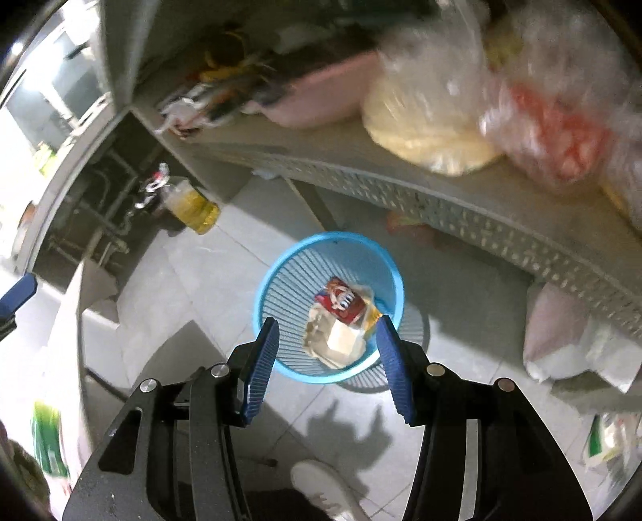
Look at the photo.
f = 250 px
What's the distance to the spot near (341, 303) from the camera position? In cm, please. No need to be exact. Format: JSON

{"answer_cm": 50}

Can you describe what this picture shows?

A black two-jawed gripper with blue tips points down at a round blue basket holding discarded packaging on a grey tiled floor, beside a metal shelf loaded with plastic bags.

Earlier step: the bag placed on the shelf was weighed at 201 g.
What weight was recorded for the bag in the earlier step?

201 g

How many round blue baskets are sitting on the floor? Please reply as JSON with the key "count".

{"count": 1}

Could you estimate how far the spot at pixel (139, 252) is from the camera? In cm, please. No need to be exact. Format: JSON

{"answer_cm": 128}

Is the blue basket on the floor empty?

No, there is some packaging or rubbish inside it.

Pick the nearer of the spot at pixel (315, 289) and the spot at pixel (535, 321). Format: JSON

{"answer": "spot at pixel (535, 321)"}

